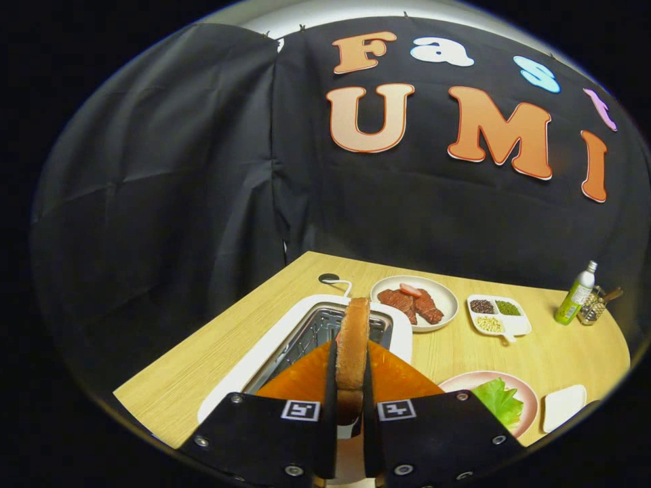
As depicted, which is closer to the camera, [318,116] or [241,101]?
[241,101]

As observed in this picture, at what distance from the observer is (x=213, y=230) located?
72.2cm

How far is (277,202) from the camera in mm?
901

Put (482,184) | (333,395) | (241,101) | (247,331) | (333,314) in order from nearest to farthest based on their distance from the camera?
(333,395) → (333,314) → (247,331) → (482,184) → (241,101)

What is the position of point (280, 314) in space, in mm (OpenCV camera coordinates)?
(-94, 161, 425)

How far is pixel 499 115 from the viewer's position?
1.382ft

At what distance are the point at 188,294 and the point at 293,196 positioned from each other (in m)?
0.617

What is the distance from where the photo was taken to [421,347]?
330mm

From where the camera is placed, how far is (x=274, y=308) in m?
0.443

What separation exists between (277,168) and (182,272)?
581mm

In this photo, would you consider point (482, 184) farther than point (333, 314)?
Yes

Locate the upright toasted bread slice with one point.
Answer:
(352, 339)

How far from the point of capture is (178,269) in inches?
24.50

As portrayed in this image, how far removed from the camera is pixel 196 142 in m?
0.566

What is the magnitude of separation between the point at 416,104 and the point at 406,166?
10.60 inches

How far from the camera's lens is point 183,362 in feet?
0.835

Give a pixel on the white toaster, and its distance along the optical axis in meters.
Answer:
[310, 325], 0.191 meters

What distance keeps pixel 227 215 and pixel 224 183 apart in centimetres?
13.6

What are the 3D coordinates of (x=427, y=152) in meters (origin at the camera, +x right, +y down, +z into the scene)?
(0.322, -0.348, 0.615)
